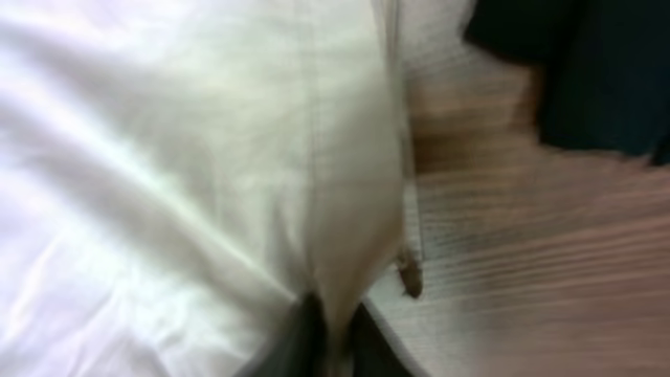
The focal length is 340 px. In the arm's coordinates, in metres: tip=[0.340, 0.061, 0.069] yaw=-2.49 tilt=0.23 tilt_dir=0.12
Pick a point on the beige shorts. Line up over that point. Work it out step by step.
Beige shorts: at (344, 208)
Going straight down, the gripper lands at: (363, 213)
Gap right in the picture: about -0.009 m
Gap up in the picture: about 0.002 m
Picture right, in the arm's axes = (cos(yaw), sin(yaw)) = (cos(-2.49), sin(-2.49)) = (-0.795, -0.606)
Picture up, in the arm's axes = (-sin(yaw), cos(yaw)) = (0.606, -0.795)
Move = gap right * picture right + gap up * picture up = -0.009 * (-0.795, -0.606) + 0.002 * (0.606, -0.795) = (0.008, 0.004) m
Goal = tip + move = (0.340, 0.061) + (0.008, 0.004) = (0.348, 0.065) m
Distance to move = sqrt(0.008^2 + 0.004^2) = 0.009 m
Lined up before moving (within 0.02 m)? 0.009 < 0.02, so yes
